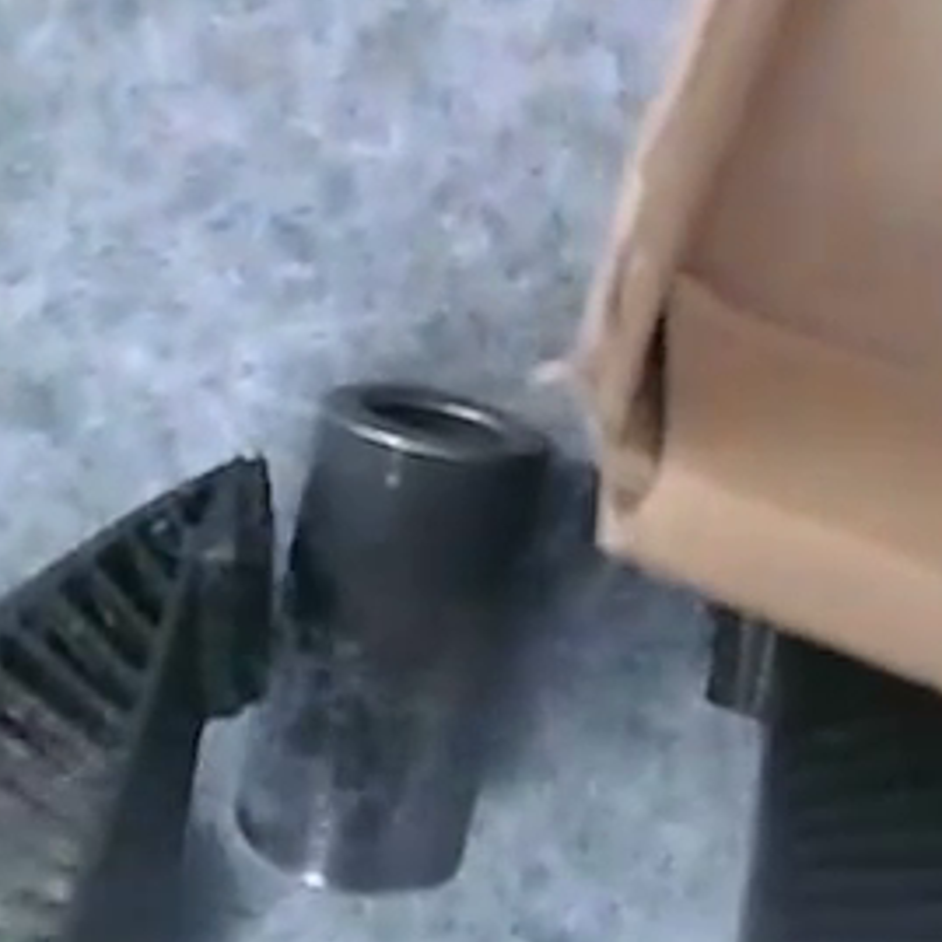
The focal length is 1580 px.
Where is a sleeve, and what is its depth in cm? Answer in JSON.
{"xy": [393, 632], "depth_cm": 11.6}
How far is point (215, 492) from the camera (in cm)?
12.0
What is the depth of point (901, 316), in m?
0.124
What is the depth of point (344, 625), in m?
0.117
